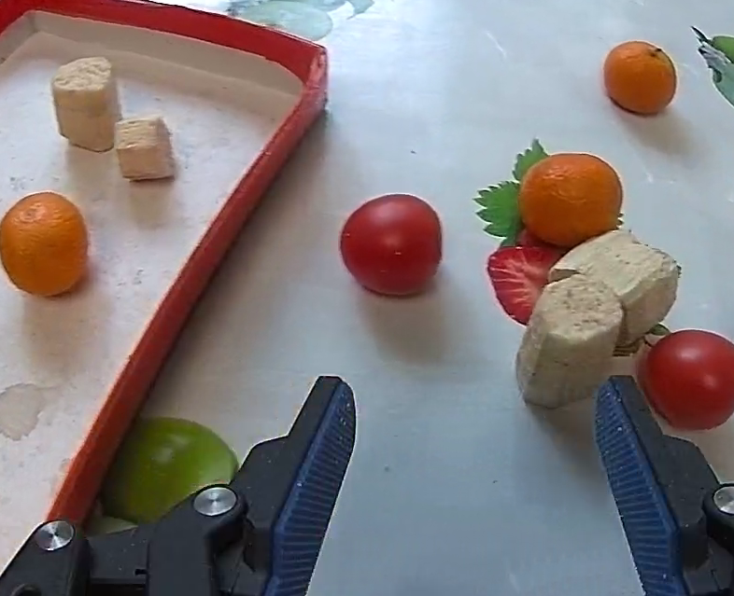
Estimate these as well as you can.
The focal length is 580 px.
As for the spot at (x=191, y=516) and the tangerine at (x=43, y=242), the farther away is the tangerine at (x=43, y=242).
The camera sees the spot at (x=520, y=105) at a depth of 237 millimeters.
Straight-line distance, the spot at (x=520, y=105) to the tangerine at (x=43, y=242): 200 millimeters.
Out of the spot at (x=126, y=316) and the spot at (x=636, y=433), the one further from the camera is the spot at (x=126, y=316).
